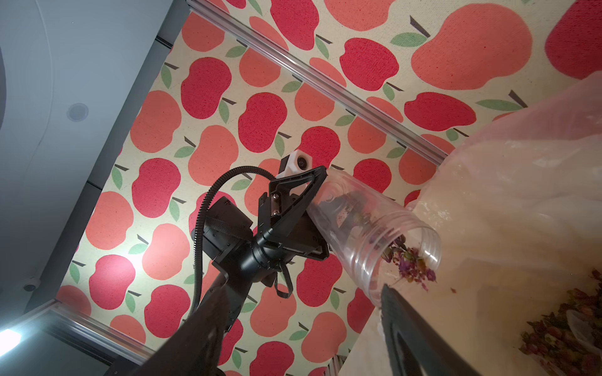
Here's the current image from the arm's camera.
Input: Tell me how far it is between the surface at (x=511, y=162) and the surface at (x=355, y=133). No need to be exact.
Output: 53 centimeters
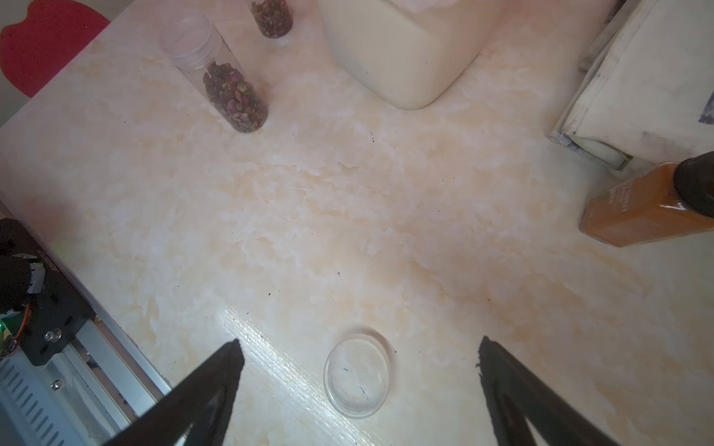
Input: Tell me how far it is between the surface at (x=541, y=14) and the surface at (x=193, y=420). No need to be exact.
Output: 52 centimeters
